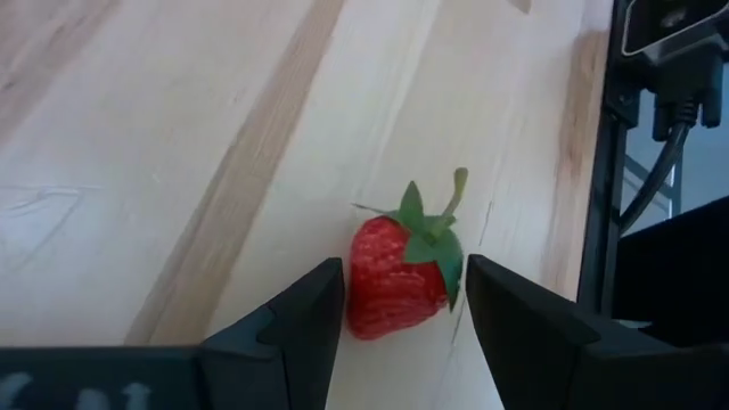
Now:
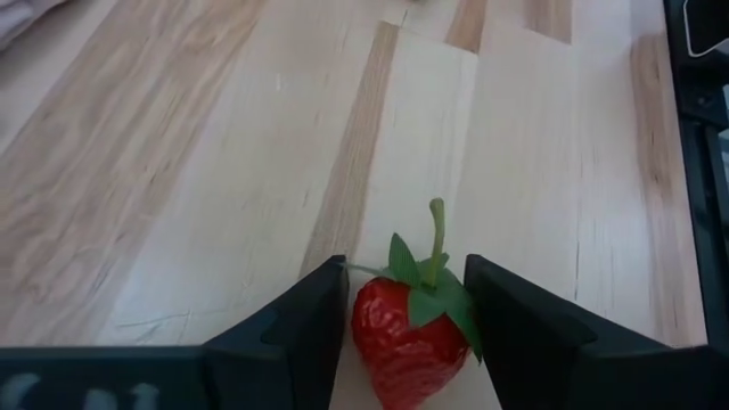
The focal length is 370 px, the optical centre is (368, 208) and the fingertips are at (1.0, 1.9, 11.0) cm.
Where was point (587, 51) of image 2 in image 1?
[540, 28]
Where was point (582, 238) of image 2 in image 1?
[496, 197]
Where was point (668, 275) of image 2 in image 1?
[560, 239]
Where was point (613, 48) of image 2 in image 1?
[563, 32]
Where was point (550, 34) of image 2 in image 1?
[511, 1]
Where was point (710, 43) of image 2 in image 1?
[640, 45]
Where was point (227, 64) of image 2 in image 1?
out of view
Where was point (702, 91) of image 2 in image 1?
[624, 90]
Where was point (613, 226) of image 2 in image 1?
[524, 190]
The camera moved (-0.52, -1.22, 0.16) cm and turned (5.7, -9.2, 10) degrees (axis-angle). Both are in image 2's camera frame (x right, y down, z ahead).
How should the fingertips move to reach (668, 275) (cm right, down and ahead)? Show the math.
Same point in image 1: (560, 239)
Lens distortion: small
With the camera's turn undone = (560, 239) rotated by (-5.7, 9.2, -10) degrees = (651, 238)
Parallax in y = 238 - 275 = -37 px
Pixels from centre = 238 - 208 = 30 px
Depth = (focal length · move down - pixels from centre · move ahead) / parallax = (370 · (-1.22) - 30 · 0.16) / (-37) = (-451.4 - 4.8) / (-37) = -456.2 / (-37) = 12.3 cm
Right of the camera = (x - centre x) · depth / focal length = (668 - 368) · 12.3 / 370 = 10.0 cm
Down from the camera = (y - centre y) · depth / focal length = (275 - 208) · 12.3 / 370 = 2.2 cm
Offset = (right, down, depth) - fingertips = (10.0, 2.2, 12.3) - (1.0, 1.9, 11.0) = (9.0, 0.3, 1.3) cm
Between the fingers? no
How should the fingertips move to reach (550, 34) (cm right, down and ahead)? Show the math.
Same point in image 1: (511, 1)
Lens distortion: small
With the camera's turn undone = (511, 1) rotated by (-5.7, 9.2, -10) degrees = (537, 8)
Parallax in y = 8 - 34 = -26 px
Pixels from centre = 8 - 208 = -200 px
Depth = (focal length · move down - pixels from centre · move ahead) / parallax = (370 · (-1.22) - (-200) · 0.16) / (-26) = (-451.4 - (-32)) / (-26) = -419.4 / (-26) = 16.1 cm
Right of the camera ≈ 8.0 cm
Down from the camera ≈ -7.7 cm
Offset = (right, down, depth) - fingertips = (8.0, -7.7, 16.1) - (1.0, 1.9, 11.0) = (7.0, -9.6, 5.1) cm
Between the fingers? no
